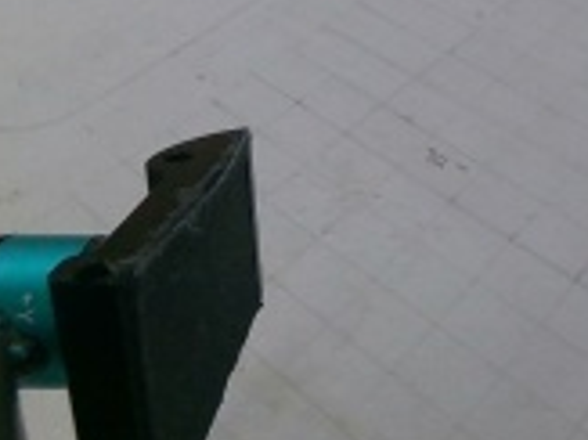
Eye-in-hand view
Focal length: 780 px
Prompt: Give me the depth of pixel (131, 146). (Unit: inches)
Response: Around 10.9 in.

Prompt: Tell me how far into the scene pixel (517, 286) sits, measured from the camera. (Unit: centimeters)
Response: Its depth is about 22.8 cm.

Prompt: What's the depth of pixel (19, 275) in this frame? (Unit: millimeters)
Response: Roughly 86 mm.

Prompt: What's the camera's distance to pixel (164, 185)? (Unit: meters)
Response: Its depth is about 0.092 m.

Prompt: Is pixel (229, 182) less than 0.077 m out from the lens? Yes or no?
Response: No.

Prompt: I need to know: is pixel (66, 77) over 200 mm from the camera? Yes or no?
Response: Yes.

